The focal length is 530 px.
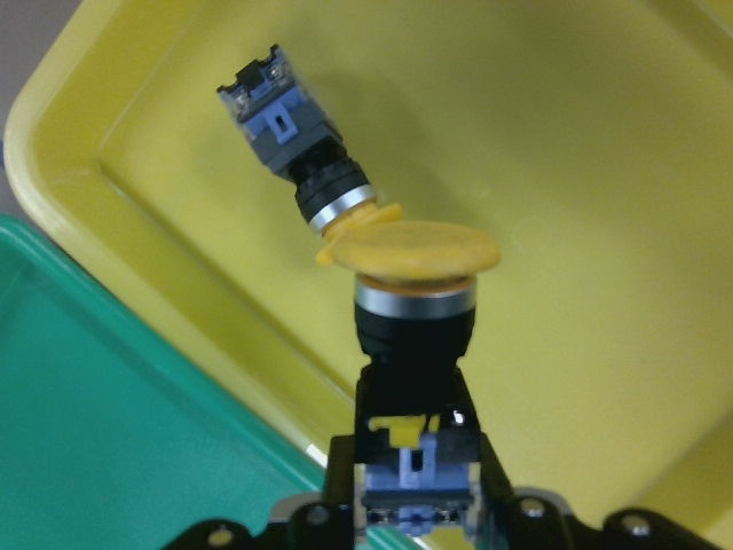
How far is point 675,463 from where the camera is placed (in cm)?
22.9

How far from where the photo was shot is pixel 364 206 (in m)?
0.20

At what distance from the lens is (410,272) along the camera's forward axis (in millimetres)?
125

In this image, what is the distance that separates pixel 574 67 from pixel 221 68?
0.481ft

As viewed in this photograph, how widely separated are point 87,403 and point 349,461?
0.602 ft

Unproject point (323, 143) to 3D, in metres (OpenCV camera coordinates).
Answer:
(-0.017, -0.048, 0.196)

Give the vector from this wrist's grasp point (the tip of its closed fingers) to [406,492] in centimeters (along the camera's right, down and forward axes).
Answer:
(-0.3, -0.8, -3.9)

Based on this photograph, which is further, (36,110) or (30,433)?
(30,433)

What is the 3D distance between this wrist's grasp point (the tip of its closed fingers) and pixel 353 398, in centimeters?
8.3

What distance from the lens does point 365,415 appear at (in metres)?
0.13

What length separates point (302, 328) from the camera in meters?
0.24

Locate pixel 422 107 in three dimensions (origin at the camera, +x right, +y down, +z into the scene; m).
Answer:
(0.022, -0.070, 0.222)

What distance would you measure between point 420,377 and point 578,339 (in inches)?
5.02

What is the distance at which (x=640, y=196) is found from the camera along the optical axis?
0.711 feet

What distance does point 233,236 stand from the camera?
0.783 feet

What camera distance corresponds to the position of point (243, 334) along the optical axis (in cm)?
23.0

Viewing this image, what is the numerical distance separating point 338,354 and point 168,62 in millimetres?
148

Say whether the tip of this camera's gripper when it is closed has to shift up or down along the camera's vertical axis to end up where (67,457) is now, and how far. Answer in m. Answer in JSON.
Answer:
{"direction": "down", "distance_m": 0.033}

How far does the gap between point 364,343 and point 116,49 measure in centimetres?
16.8

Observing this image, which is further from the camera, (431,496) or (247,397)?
(247,397)

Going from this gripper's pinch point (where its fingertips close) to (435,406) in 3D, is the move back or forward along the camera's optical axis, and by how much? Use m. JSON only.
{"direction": "back", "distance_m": 0.035}

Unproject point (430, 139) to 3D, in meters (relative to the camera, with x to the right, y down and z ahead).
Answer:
(0.026, -0.057, 0.223)

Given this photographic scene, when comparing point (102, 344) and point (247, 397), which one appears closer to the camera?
point (247, 397)

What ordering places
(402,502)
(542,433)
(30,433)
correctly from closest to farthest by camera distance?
(402,502) < (542,433) < (30,433)

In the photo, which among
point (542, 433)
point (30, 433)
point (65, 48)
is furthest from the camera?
point (30, 433)

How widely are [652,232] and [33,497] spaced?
1.047 ft

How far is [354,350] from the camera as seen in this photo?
23.9 cm
